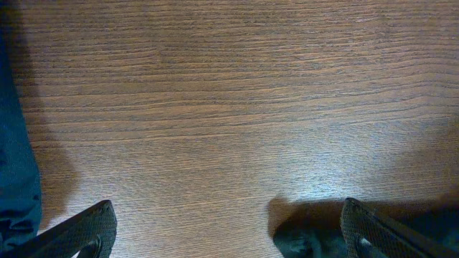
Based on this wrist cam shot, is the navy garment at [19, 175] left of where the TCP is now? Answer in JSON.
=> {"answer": true}
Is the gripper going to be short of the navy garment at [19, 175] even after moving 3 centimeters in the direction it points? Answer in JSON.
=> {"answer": true}
